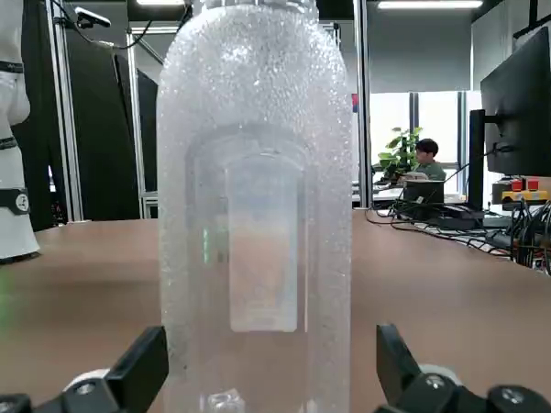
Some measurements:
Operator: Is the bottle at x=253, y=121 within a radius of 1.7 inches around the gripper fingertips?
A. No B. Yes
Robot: A
